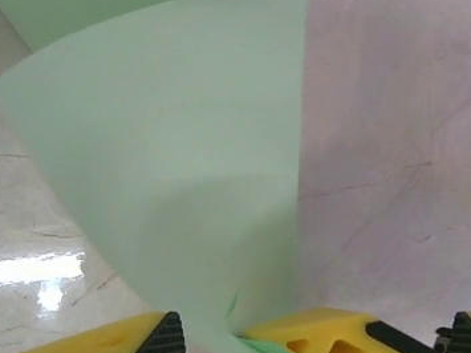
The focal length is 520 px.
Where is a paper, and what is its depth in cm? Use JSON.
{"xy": [155, 116], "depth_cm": 13.8}
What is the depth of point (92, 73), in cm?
12.3
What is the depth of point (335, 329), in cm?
15.8
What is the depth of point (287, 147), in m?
0.178
